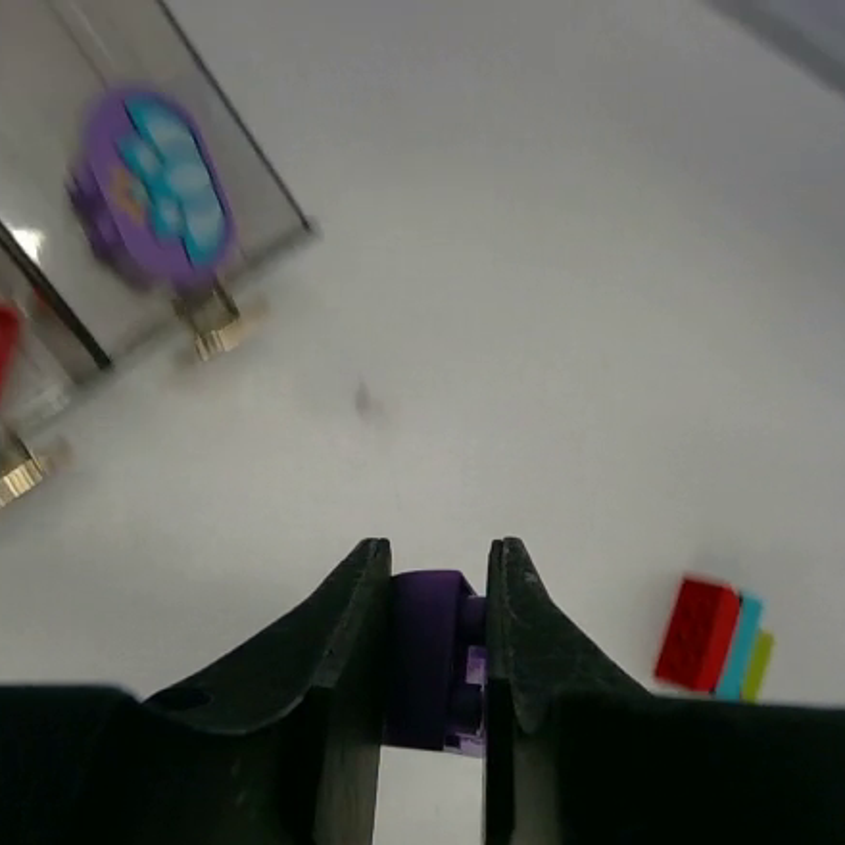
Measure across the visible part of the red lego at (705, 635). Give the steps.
True span ≈ 3.4 cm
Endpoints: (668, 625), (729, 643)
Apparent span = sqrt((729 - 668)^2 + (643 - 625)^2) = 64 px
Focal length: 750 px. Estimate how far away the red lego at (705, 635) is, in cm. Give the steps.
Distance from the camera = focal length * true span / apparent span = 750 * 3.4 / 64 = 39.8 cm
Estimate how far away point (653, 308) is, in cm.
41.0
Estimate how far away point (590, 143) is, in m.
0.377
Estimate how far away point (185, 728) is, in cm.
4.2
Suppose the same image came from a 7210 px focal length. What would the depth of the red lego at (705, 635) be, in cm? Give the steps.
Distance from the camera = focal length * true span / apparent span = 7210 * 3.4 / 64 = 383.0 cm
